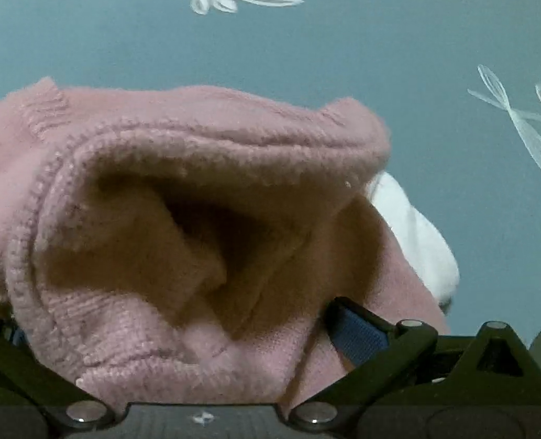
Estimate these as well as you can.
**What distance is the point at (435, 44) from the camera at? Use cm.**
It's about 32.4 centimetres away.

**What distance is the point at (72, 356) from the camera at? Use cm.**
It's about 7.9 centimetres away.

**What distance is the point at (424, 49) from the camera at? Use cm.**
It's about 31.8 centimetres away.

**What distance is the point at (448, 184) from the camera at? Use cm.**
It's about 24.3 centimetres away.

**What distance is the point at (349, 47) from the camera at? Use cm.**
It's about 30.8 centimetres away.

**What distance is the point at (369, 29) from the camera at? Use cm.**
It's about 32.5 centimetres away.

